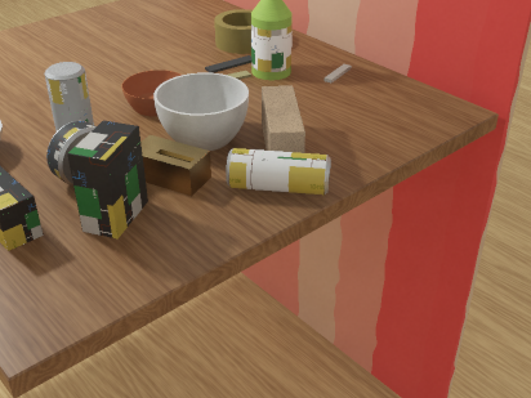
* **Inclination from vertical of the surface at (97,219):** 0 deg
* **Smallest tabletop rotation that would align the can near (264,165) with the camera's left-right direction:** 8 deg
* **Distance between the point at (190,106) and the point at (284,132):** 210 millimeters
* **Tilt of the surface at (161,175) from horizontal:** 90 deg
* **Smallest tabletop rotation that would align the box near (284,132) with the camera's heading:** 5 deg
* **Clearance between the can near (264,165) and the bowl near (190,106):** 51 millimeters
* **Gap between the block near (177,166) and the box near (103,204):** 37 millimeters
